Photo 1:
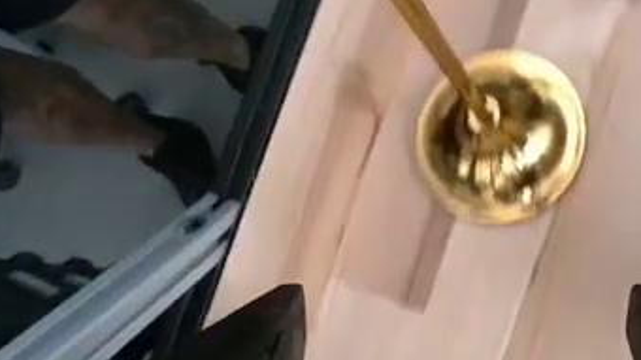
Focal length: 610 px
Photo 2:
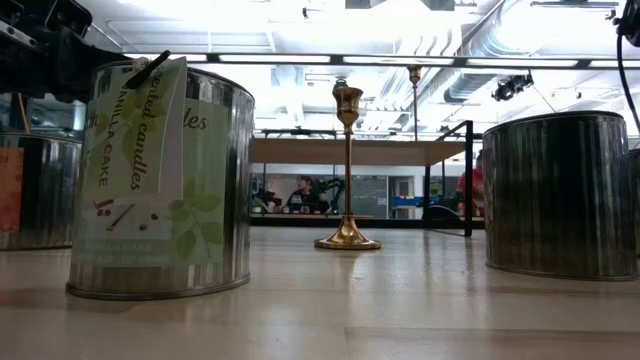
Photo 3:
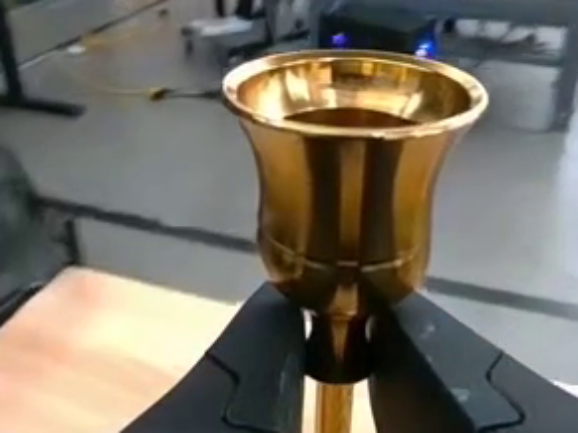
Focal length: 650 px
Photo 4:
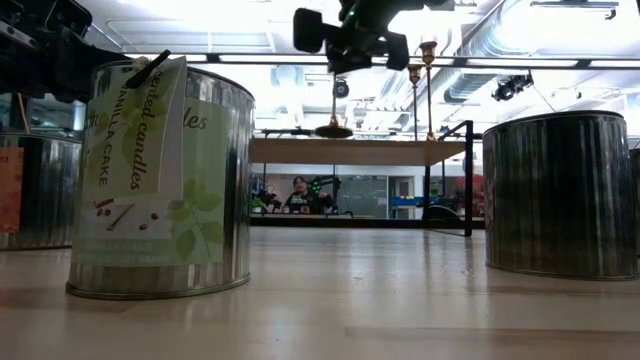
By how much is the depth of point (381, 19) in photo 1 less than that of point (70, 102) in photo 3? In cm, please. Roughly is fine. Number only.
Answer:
285
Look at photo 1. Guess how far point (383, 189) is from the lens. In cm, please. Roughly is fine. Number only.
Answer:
26
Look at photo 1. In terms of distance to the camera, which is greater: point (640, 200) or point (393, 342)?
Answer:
point (393, 342)
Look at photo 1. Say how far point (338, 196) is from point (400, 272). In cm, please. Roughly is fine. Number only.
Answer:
4
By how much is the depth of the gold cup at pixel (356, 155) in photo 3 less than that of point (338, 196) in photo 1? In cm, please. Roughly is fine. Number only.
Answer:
19
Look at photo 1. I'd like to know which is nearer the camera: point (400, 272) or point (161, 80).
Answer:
point (400, 272)
